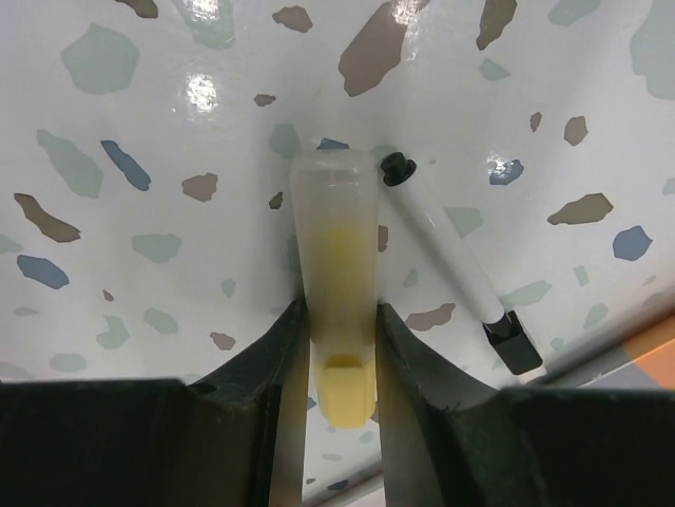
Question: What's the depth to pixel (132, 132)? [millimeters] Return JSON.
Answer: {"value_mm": 108}

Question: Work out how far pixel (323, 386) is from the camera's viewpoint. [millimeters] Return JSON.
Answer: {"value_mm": 147}

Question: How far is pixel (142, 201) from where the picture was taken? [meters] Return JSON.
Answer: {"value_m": 0.121}

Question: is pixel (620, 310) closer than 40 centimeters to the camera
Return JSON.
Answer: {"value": true}

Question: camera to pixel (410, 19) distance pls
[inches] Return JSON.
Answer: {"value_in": 3.7}

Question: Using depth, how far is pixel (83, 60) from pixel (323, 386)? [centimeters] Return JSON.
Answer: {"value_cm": 11.7}

